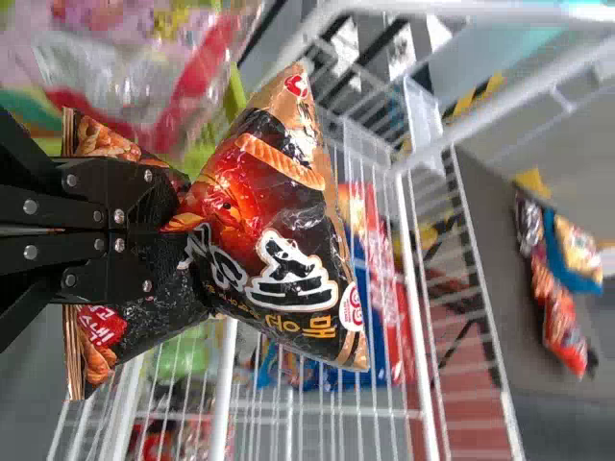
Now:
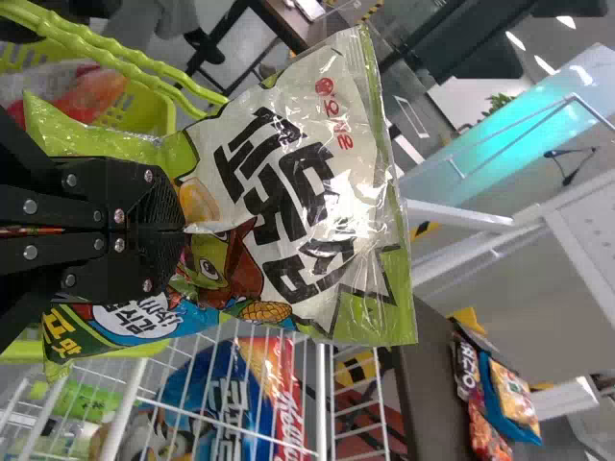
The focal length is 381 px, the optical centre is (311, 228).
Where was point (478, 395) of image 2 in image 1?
[541, 251]
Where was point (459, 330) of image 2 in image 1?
[522, 193]
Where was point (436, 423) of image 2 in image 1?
[500, 275]
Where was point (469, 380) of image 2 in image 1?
[532, 238]
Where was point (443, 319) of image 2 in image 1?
[504, 184]
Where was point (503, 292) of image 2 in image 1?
[572, 150]
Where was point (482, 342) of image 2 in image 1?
[547, 203]
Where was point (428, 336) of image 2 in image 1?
[490, 198]
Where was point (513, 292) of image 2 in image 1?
[584, 149]
